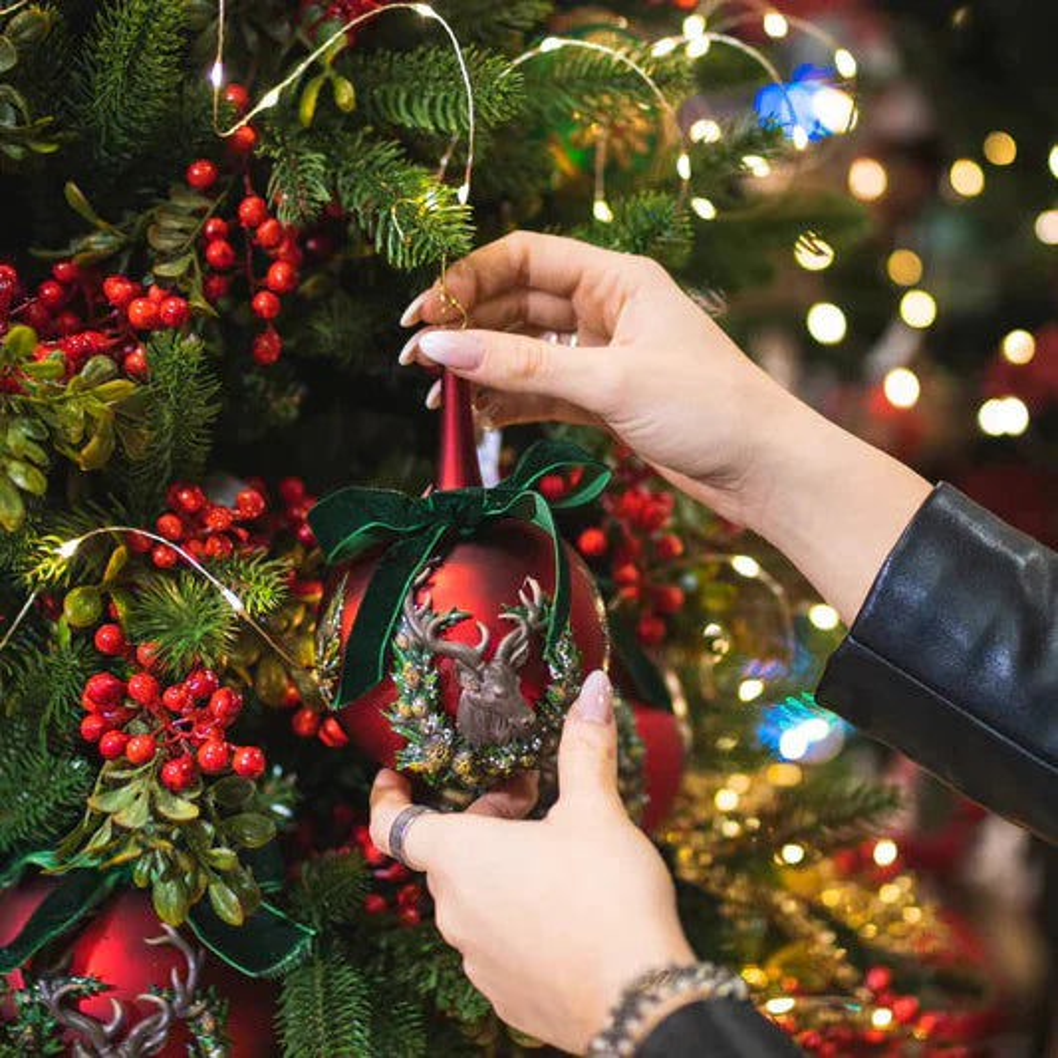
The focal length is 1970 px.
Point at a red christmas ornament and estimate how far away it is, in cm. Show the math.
Position in the image: (483, 632)
Edge pixels: (443, 771), (463, 382)
Span in pixels = √((463 - 443)² + (771 - 382)²) = 390 px
Physical span ≈ 13.5 cm
Distance from the camera = focal length × physical span / span in pixels = 1970 × 13.5 / 390 = 68.2 cm
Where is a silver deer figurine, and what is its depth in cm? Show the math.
Position in the image: (485, 677)
Edge pixels: (427, 594), (507, 743)
Span in pixels = √((507 - 427)² + (743 - 594)²) = 169 px
Physical span ≈ 5.8 cm
Distance from the camera = focal length × physical span / span in pixels = 1970 × 5.8 / 169 = 67.6 cm
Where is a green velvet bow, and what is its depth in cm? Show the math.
Position in the image: (431, 536)
Edge pixels: (360, 604), (598, 461)
Span in pixels = √((598 - 360)² + (604 - 461)²) = 278 px
Physical span ≈ 9.8 cm
Distance from the camera = focal length × physical span / span in pixels = 1970 × 9.8 / 278 = 69.4 cm
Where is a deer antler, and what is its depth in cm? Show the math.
Position in the image: (523, 626)
Edge pixels: (509, 663), (536, 582)
Span in pixels = √((536 - 509)² + (663 - 582)²) = 85 px
Physical span ≈ 2.9 cm
Distance from the camera = focal length × physical span / span in pixels = 1970 × 2.9 / 85 = 67.2 cm
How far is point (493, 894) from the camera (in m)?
0.678
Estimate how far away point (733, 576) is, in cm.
93.2
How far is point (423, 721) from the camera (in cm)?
67.4
